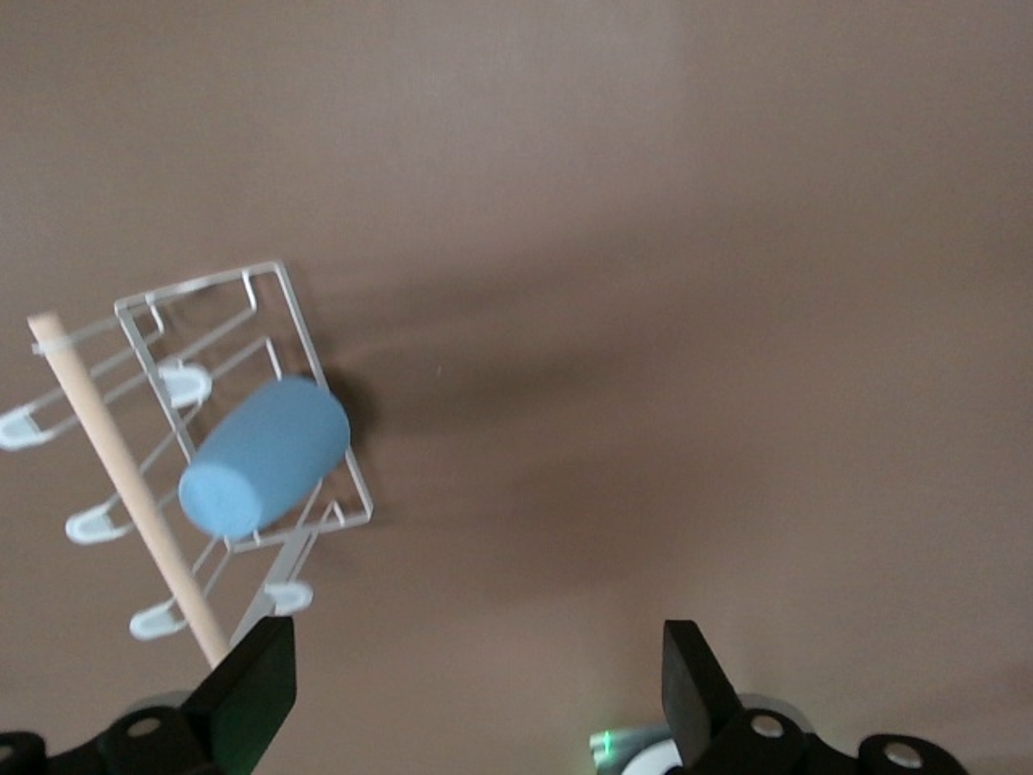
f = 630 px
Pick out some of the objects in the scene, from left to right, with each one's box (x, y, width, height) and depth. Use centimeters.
white wire dish rack: [0, 262, 373, 384]; 49.2 cm
wooden stick: [29, 313, 200, 354]; 34.0 cm
blue cup: [179, 376, 171, 163]; 39.2 cm

